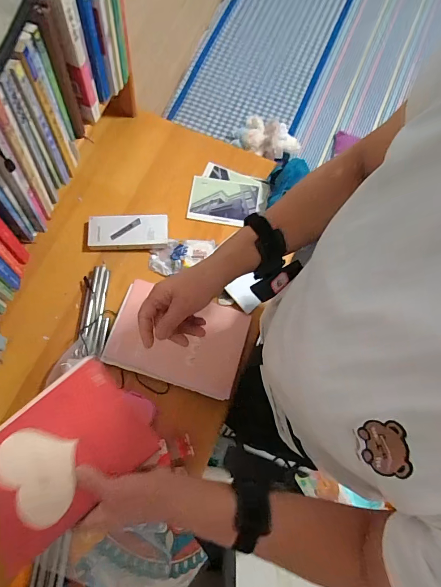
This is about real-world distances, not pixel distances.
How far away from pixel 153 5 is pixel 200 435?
1221 mm

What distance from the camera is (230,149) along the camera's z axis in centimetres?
90.7

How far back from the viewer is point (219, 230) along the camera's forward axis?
80.8 centimetres

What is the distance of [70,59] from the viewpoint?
598 mm

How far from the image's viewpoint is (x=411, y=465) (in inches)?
8.36

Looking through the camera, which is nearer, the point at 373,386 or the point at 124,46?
the point at 373,386

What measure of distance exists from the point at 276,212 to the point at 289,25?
4.125ft

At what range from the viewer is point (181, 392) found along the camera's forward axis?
68.4 cm

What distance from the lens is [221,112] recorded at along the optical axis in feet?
4.079

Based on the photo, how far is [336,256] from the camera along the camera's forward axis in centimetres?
33.8

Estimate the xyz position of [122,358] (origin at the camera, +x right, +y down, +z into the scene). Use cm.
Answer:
(-19.7, 13.3, 65.5)

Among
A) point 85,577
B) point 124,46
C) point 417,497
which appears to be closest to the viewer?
point 417,497

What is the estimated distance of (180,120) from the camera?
1.202 meters

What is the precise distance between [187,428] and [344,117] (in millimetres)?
1166

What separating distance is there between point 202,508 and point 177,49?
1.419 meters

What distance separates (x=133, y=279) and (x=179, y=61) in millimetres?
960

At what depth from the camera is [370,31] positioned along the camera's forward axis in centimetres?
144.2

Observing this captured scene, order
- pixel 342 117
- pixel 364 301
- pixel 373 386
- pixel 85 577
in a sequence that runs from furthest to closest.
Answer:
pixel 342 117 > pixel 85 577 > pixel 364 301 > pixel 373 386

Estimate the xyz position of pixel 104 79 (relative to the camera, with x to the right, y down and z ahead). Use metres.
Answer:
(-0.231, -0.402, 0.707)

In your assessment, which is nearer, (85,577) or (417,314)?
(417,314)

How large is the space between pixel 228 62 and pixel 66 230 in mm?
889

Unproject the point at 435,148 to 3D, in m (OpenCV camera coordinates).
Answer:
(0.139, -0.093, 0.269)

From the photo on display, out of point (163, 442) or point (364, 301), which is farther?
point (163, 442)
